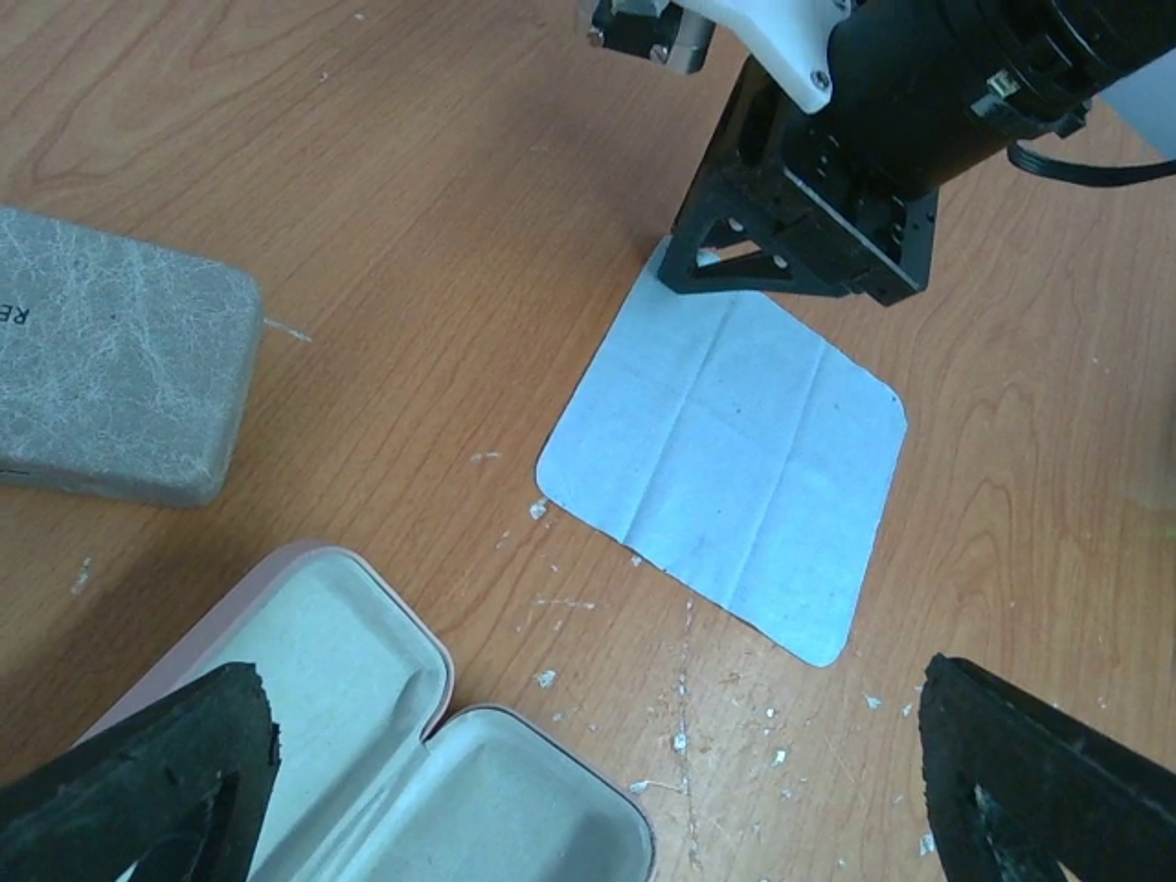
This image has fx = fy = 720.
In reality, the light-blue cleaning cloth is 14.0 centimetres wide.
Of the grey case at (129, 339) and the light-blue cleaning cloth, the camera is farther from the light-blue cleaning cloth.
